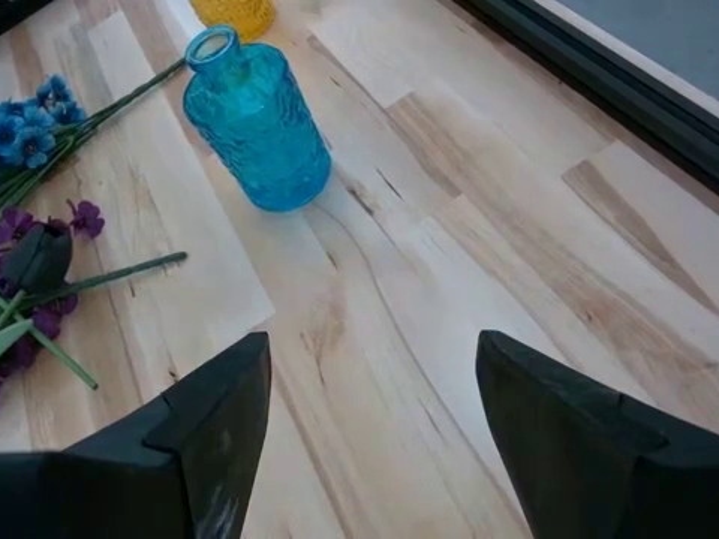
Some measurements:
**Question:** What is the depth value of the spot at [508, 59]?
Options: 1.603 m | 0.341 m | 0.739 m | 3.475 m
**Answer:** 0.341 m

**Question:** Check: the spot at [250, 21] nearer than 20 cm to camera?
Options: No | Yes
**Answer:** No

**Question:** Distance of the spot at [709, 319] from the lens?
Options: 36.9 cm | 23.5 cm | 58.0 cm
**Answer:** 23.5 cm

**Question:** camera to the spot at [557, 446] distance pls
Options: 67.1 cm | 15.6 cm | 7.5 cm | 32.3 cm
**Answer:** 7.5 cm

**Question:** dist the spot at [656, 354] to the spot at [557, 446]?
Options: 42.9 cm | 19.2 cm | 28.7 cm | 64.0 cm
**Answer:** 19.2 cm

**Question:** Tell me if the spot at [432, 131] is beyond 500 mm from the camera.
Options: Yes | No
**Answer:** No

